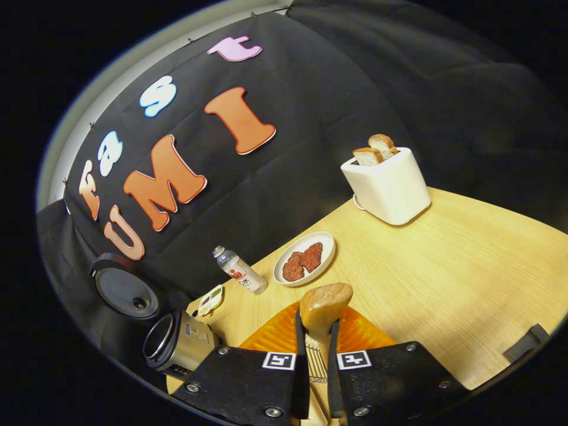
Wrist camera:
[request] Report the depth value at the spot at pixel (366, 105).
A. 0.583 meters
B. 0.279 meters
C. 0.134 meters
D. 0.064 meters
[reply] A
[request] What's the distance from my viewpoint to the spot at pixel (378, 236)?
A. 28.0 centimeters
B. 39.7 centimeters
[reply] B
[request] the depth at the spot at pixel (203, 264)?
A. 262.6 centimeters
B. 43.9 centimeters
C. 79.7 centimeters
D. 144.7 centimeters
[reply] C
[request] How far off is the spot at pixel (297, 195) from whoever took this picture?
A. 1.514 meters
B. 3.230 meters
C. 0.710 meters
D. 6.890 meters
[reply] C
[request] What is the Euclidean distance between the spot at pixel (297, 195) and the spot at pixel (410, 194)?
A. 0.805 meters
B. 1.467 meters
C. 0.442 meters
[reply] C
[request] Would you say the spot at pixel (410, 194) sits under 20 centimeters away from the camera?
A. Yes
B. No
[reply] B
